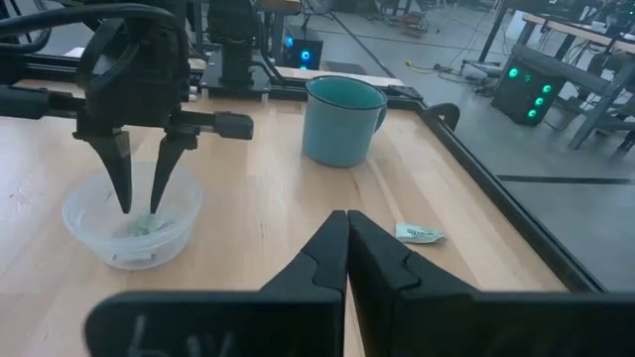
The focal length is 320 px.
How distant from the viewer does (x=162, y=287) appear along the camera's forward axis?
0.890 ft

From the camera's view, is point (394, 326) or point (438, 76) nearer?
point (394, 326)

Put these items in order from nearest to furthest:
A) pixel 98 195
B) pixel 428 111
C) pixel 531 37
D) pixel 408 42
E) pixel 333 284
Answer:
1. pixel 333 284
2. pixel 98 195
3. pixel 428 111
4. pixel 531 37
5. pixel 408 42

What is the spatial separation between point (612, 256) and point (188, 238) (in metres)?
2.234

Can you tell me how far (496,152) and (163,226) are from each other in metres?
2.704

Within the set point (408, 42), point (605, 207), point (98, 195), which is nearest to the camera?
point (98, 195)

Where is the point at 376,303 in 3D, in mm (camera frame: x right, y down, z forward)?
(14, 30, 76)

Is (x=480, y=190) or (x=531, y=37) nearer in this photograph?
(x=480, y=190)

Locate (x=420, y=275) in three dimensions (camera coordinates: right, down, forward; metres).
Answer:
(0.021, 0.019, 0.065)

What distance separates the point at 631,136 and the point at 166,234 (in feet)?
13.346

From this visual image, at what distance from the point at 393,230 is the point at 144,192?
10.60 inches

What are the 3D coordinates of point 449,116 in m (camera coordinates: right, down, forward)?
(0.262, -0.122, 0.630)

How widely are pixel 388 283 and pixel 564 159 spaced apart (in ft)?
10.579

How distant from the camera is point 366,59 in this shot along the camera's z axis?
11.476 feet

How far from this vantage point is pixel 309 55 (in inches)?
102.96

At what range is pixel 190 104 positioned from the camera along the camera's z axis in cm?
54.5

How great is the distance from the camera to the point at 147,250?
260 millimetres

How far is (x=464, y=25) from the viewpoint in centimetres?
455.8

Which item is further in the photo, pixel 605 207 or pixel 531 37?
pixel 531 37

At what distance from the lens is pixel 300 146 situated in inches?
19.33

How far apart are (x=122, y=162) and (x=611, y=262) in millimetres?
2252

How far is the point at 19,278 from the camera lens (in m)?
0.259

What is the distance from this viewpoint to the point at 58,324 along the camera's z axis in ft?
0.771
